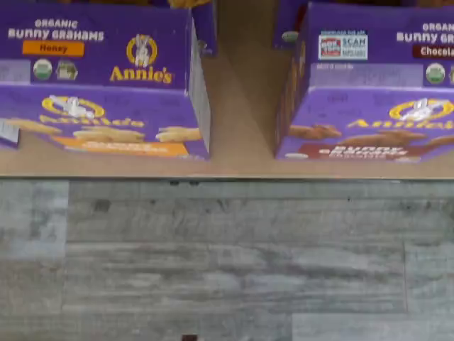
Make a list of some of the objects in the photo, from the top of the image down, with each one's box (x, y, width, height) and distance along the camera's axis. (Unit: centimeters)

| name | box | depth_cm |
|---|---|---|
| purple cracker box | [38, 0, 180, 55] | 34.8 |
| purple cracker box | [273, 0, 36, 48] | 36.1 |
| purple cracker box | [0, 4, 211, 155] | 21.9 |
| purple cracker box | [277, 4, 177, 158] | 21.8 |

